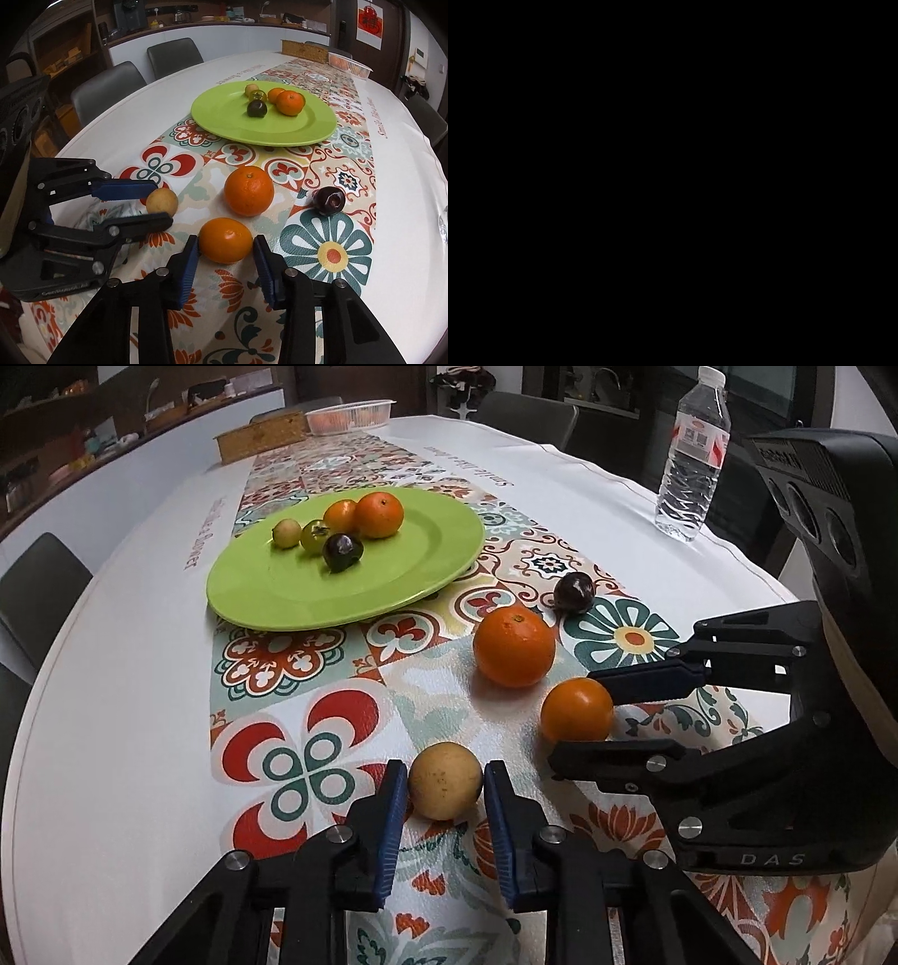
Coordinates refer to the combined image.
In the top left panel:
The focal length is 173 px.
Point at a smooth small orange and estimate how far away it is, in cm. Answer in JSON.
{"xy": [225, 240], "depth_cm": 10.3}
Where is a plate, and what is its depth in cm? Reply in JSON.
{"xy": [224, 123], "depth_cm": 21.3}
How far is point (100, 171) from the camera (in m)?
0.119
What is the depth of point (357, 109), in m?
0.271
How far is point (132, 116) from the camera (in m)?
0.289
